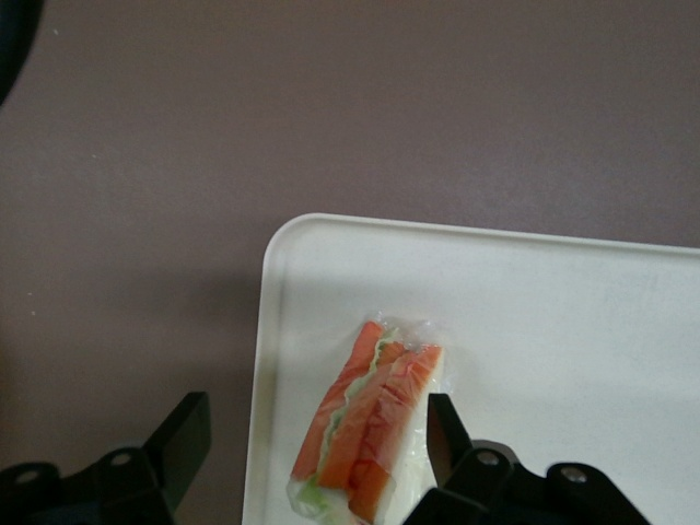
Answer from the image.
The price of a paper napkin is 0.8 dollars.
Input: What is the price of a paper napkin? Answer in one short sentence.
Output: A paper napkin costs 0.8 dollars.
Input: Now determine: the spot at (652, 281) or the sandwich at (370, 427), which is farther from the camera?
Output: The spot at (652, 281).
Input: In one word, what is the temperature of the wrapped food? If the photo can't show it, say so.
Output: Unknown
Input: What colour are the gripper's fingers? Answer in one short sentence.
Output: The gripper's fingers are black.
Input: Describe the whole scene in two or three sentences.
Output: A pale tray with a rounded corner lies on a plain brownish surface, holding a plastic-wrapped food item with orange-red strips and a bit of green. Two black gripper fingers reach in from the bottom of the view, one on either side of the food.
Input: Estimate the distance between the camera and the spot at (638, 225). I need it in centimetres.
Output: Roughly 24.6 cm.
